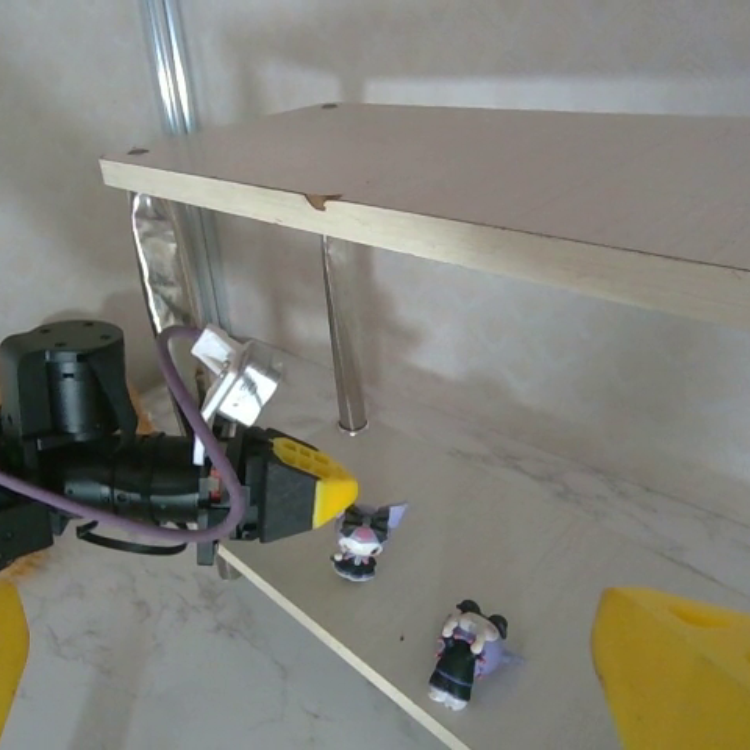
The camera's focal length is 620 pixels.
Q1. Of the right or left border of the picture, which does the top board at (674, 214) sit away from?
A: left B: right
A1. A: left

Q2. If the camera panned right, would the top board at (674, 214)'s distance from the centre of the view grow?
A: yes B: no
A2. B: no

